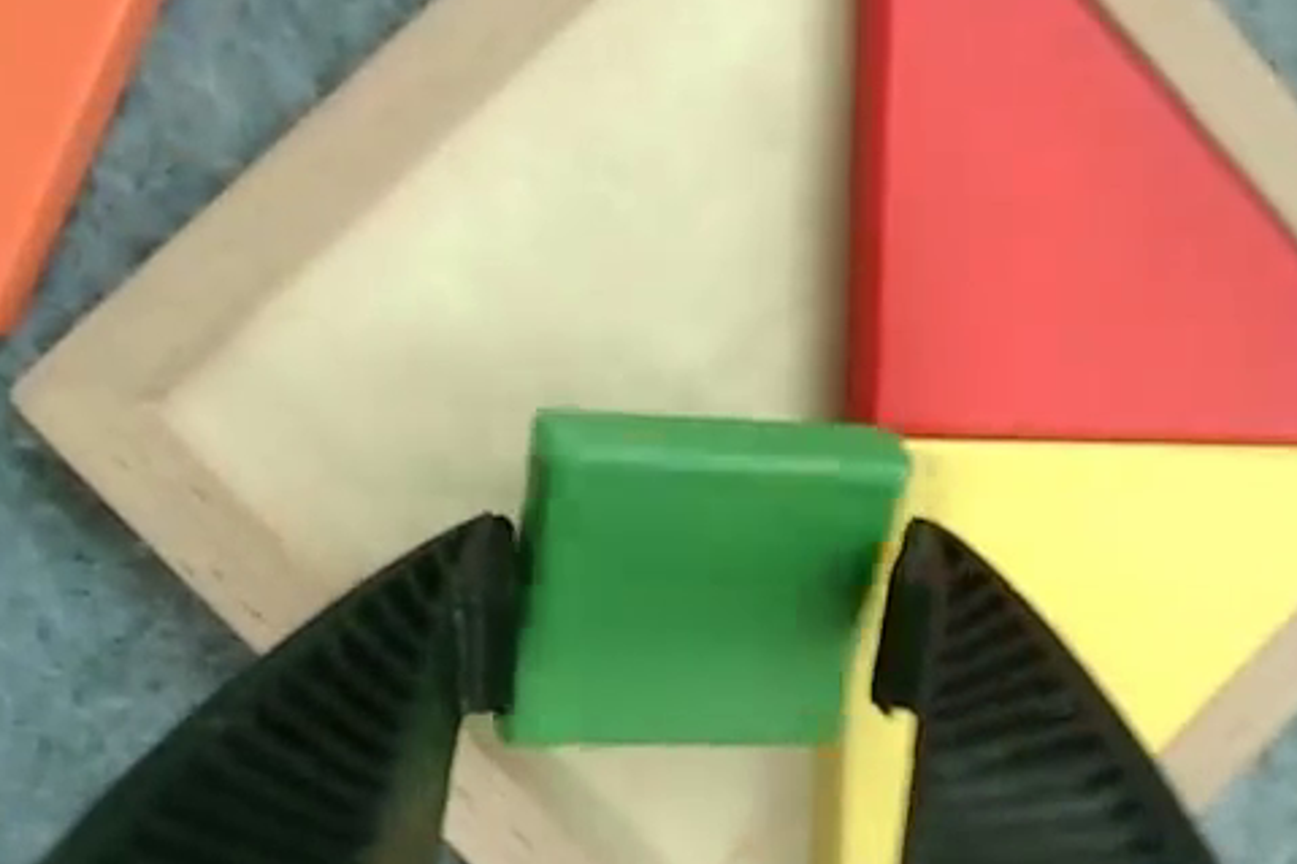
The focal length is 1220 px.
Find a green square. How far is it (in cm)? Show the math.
Pixel: (697, 559)
Opposite edges: (530, 577), (866, 592)
Apparent size = sqrt((866 - 530)**2 + (592 - 577)**2) = 336 px
True size ~ 3.2 cm
Distance from the camera = focal length * true size / apparent size = 1220 * 3.2 / 336 = 11.6 cm
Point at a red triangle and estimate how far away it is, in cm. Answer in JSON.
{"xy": [1041, 218], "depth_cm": 13.1}
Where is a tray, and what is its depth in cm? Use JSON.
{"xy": [123, 391], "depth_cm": 12.0}
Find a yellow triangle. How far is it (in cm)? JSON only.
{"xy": [1146, 559], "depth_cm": 13.5}
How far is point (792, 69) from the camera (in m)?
0.133
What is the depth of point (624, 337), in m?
0.131
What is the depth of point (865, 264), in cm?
13.1
